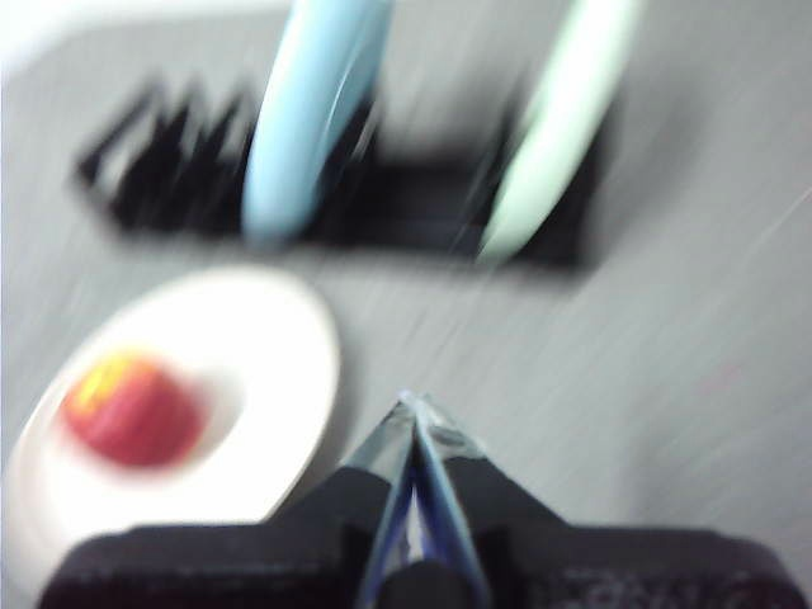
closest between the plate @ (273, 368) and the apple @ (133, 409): apple
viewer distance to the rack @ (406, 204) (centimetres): 46.7
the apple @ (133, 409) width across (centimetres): 7.2
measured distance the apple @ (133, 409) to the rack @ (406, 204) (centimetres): 25.5
